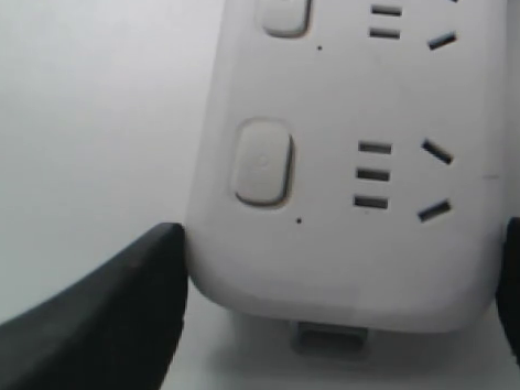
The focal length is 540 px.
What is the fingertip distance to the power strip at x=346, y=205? Approx. 2.5 centimetres.
